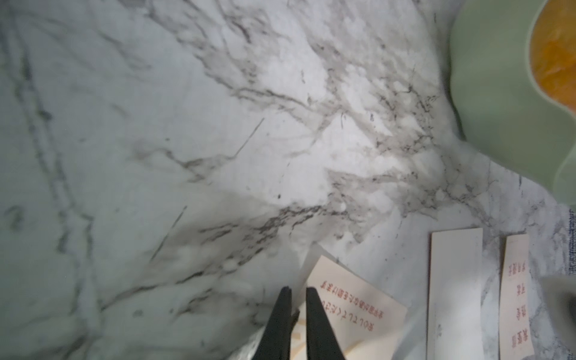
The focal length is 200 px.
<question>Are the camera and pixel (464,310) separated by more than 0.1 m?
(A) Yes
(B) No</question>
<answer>(A)</answer>
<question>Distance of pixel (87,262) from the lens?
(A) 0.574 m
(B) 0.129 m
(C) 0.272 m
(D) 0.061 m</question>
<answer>(D)</answer>
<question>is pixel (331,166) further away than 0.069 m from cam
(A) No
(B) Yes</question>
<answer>(B)</answer>
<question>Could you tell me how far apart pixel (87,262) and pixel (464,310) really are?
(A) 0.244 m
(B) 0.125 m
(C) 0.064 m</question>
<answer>(A)</answer>
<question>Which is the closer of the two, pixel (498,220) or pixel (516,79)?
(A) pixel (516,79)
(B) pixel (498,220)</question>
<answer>(A)</answer>
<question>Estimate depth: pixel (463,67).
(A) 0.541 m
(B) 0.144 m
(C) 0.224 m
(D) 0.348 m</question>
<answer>(B)</answer>
